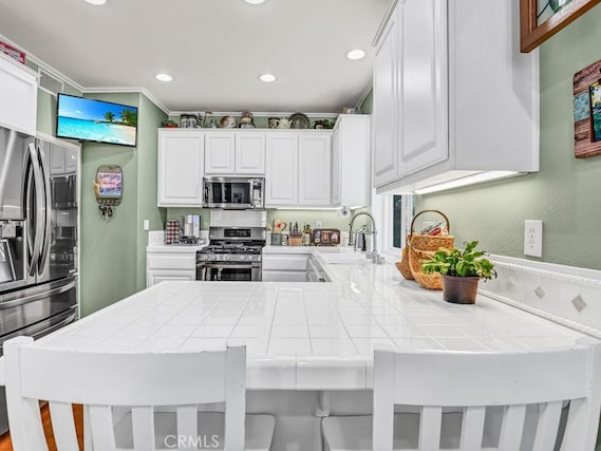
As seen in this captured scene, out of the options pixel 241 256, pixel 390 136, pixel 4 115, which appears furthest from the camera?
pixel 241 256

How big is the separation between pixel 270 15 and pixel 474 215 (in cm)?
186

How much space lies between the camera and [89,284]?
3.72 m

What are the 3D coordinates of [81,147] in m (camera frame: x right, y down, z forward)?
(-2.31, -0.82, 3.69)

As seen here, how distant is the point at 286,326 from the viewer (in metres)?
1.01

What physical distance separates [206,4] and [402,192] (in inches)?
68.4

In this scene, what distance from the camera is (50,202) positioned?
2.26 meters

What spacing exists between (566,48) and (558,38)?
0.06 m

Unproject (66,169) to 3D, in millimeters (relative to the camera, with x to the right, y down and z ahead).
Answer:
(-1638, -391, 2442)

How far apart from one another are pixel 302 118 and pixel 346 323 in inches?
145

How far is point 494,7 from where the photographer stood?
1.20m

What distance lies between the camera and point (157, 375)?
1.87 feet

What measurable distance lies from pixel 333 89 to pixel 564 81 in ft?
9.21

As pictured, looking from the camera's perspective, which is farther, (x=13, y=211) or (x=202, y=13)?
(x=202, y=13)

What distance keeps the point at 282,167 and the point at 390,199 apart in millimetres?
1417

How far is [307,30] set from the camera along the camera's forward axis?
261 cm

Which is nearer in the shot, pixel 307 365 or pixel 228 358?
pixel 228 358

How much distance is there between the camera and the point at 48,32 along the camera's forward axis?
2.63 metres

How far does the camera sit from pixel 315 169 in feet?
13.9

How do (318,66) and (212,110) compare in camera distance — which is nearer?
(318,66)

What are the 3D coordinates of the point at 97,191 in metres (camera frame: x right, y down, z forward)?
(-2.13, -0.35, 3.68)

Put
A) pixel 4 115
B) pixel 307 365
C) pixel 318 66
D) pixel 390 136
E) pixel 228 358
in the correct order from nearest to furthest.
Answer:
pixel 228 358
pixel 307 365
pixel 390 136
pixel 4 115
pixel 318 66

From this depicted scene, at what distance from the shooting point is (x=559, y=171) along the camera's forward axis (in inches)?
45.2
